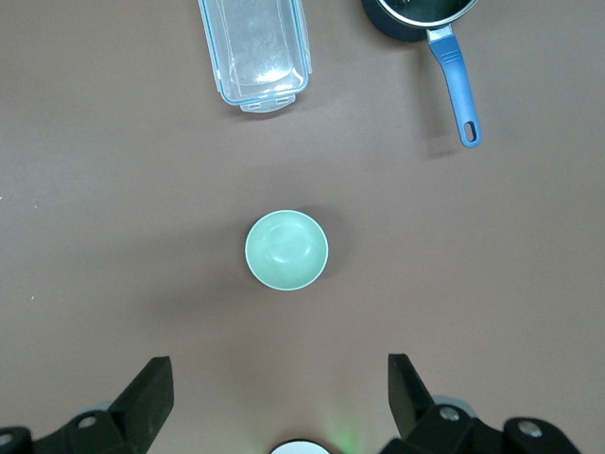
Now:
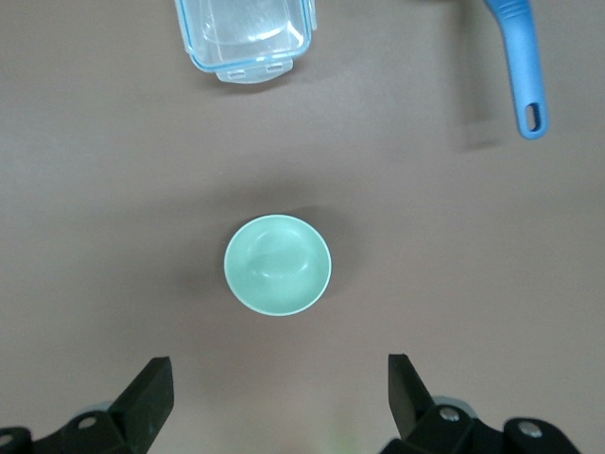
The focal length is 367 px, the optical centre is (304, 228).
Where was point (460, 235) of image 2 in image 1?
[429, 225]
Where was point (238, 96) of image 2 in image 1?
[254, 122]
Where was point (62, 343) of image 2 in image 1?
[112, 322]
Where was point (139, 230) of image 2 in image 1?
[176, 227]
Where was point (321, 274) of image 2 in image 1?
[320, 257]
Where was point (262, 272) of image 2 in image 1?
[273, 257]
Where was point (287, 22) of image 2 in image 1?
[291, 68]
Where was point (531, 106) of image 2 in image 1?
[469, 123]
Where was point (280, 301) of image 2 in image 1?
[288, 279]
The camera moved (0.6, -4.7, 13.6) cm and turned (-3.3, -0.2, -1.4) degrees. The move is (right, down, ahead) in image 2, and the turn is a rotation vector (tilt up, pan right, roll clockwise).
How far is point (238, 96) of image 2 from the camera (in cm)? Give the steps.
Match in image 1: (254, 122)
Lens distortion: small
Without the rotation = (254, 122) rotated by (3.3, 0.2, 1.4) degrees = (257, 98)
Parallax in x = 257 − 238 = 19 px
Pixels from centre = 257 − 304 = -47 px
Depth = (focal length × move right − pixels from centre × move ahead) / parallax = (367 × 0.6 − (-47) × 13.6) / 19 = (220.2 − (-639.2)) / 19 = 859.4 / 19 = 45.2 cm
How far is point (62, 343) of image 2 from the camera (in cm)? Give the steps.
Match in image 1: (112, 322)
Lens distortion: small
Without the rotation = (112, 322) rotated by (3.3, 0.2, 1.4) degrees = (114, 295)
Parallax in x = 114 − 62 = 52 px
Pixels from centre = 114 − 304 = -190 px
Depth = (focal length × move right − pixels from centre × move ahead) / parallax = (367 × 0.6 − (-190) × 13.6) / 52 = (220.2 − (-2584)) / 52 = 2804.2 / 52 = 53.9 cm
